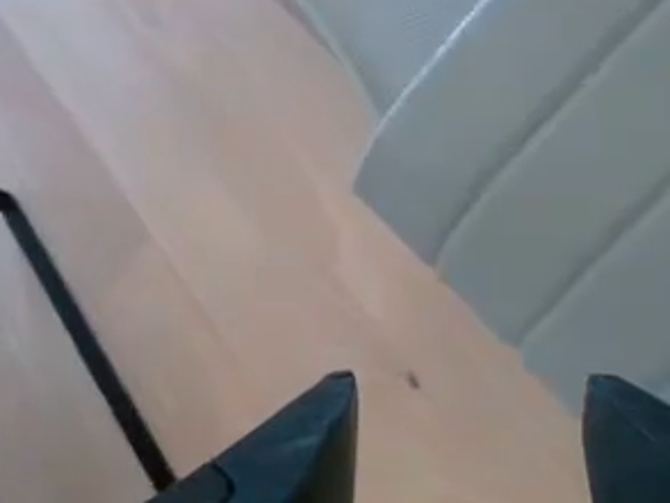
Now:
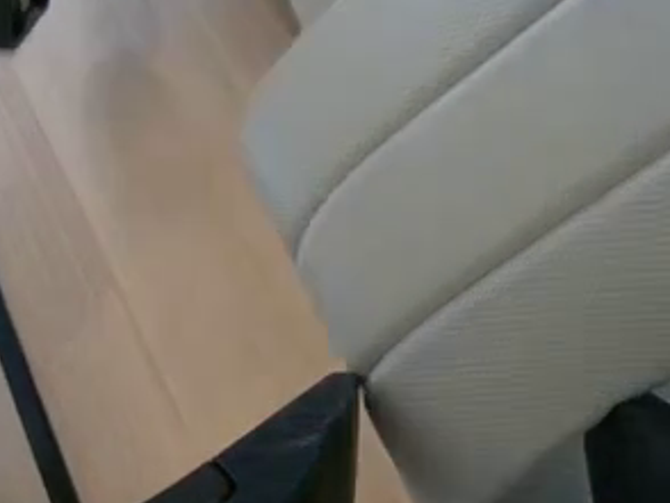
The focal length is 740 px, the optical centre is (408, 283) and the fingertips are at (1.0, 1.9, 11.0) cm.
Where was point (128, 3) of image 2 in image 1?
out of view
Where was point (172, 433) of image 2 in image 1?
[227, 371]
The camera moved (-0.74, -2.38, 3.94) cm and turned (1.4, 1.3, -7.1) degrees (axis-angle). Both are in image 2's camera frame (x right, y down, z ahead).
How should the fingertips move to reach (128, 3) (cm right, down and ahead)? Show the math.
In image 1: out of view, so can't triangulate
Estimated depth ~ 24.7 cm
Right of the camera = (x - centre x) * depth / focal length = (128 - 408) * 24.7 / 740 = -9.3 cm
Down from the camera = (y - centre y) * depth / focal length = (3 - 283) * 24.7 / 740 = -9.3 cm
From the fingertips = (right, down, depth) - fingertips = (-9.3, -9.3, 24.7) - (1.0, 1.9, 11.0) = (-10.3, -11.2, 13.7) cm
Would closing now pinch that exact spot? no
